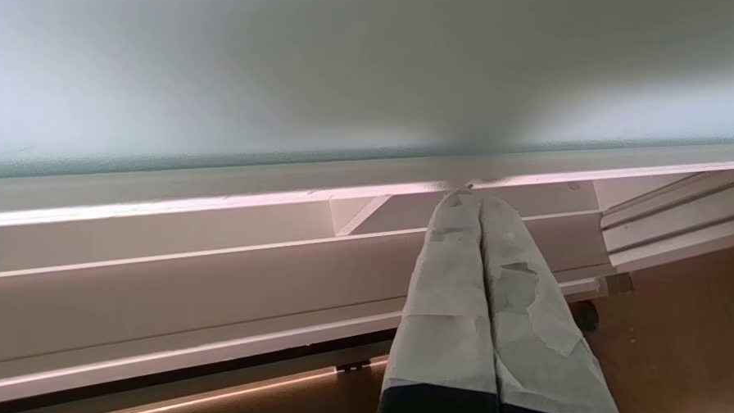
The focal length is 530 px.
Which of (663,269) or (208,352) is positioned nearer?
(208,352)

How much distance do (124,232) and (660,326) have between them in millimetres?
807

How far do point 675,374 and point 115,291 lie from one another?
82.9cm

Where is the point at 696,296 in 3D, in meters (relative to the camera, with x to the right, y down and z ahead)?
(0.512, 0.138, 0.758)

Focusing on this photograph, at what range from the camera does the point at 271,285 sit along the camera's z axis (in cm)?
68.0

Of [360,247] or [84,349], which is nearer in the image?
[84,349]

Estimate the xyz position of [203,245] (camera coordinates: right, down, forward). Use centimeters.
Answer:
(-19.0, 4.7, 65.0)

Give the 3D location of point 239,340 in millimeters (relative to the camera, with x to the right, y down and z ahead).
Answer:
(-150, 162, 649)

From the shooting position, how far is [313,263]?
2.310 ft

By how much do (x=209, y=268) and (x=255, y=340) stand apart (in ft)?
0.342

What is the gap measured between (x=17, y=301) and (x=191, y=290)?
170 mm

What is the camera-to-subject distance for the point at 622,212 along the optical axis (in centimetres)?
80.7

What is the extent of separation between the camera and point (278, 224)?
685 millimetres

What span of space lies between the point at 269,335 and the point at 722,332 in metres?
0.648

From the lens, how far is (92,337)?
24.05 inches

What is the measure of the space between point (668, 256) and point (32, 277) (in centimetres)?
82.8

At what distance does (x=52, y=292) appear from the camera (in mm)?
611

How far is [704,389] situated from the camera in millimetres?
753

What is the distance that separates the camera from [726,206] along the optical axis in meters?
0.637

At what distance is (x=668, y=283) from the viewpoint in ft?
2.650
